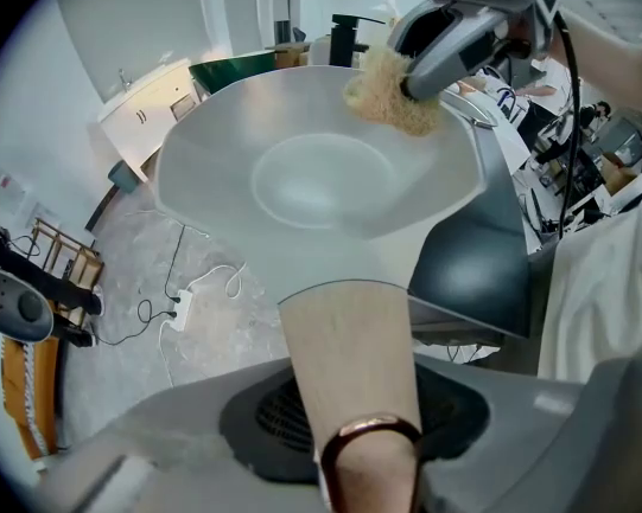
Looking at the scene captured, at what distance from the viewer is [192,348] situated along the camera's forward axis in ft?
2.79

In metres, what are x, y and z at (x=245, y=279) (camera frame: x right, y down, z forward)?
(-0.436, 0.126, 0.999)

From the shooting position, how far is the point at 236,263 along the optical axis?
1030 millimetres

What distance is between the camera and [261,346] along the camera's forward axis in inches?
34.39

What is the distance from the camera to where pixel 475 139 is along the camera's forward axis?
30.8 cm

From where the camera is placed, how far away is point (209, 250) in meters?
1.06

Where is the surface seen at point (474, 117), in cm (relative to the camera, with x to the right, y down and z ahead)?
(44.5, -43.5, 34.4)

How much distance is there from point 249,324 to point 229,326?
0.12m

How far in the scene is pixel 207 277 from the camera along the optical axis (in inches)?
39.13

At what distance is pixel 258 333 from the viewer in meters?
0.90

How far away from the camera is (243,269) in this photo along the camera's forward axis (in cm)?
101.8

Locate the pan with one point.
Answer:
(321, 180)
